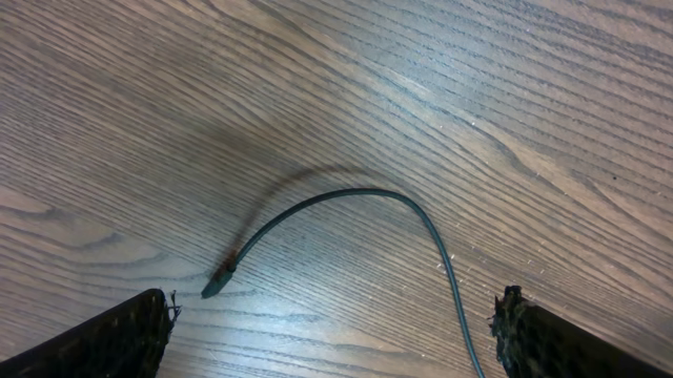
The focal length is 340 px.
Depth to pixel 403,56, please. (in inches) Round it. 8
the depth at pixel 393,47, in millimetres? 192
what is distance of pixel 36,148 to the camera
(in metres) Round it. 0.20
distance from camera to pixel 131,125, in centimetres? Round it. 20
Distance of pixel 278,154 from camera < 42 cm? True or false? true
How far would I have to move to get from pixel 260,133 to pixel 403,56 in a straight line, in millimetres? 94
